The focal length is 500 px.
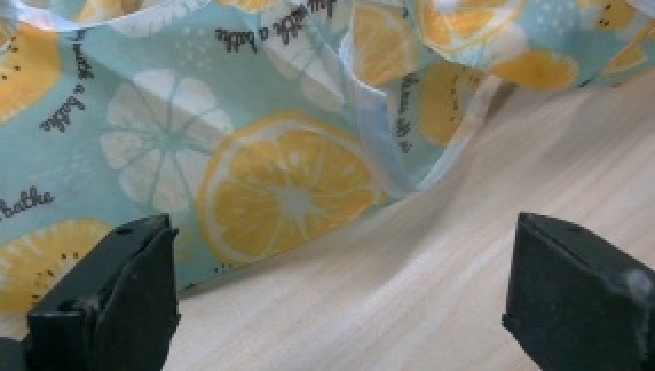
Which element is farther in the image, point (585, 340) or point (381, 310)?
point (381, 310)

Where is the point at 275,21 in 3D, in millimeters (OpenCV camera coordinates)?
(-13, -41, 124)

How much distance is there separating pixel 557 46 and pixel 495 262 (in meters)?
0.081

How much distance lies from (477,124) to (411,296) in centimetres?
7.6

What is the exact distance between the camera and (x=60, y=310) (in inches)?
2.49

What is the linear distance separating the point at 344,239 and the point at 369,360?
39 millimetres

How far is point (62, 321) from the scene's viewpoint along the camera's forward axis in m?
0.061

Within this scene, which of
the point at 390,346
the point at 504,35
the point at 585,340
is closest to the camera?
the point at 585,340

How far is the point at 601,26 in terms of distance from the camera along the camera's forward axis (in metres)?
0.181

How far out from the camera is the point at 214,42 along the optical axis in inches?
5.16

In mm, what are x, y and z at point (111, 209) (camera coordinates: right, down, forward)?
(-62, 7, 138)

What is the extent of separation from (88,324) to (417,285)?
104 mm

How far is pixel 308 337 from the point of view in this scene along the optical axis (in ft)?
0.446

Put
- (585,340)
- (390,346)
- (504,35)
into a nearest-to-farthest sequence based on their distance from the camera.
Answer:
(585,340), (390,346), (504,35)

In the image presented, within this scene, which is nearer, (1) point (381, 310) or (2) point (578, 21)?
(1) point (381, 310)

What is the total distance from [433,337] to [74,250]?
0.103m

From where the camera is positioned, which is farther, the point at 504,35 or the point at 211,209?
the point at 504,35

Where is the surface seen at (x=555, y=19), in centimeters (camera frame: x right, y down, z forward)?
(7.7, -5.6, 17.5)

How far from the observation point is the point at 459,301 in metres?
0.145

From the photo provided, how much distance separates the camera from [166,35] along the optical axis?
135 millimetres

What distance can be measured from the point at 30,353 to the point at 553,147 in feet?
0.572

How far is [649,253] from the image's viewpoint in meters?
0.158

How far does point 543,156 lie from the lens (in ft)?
0.593
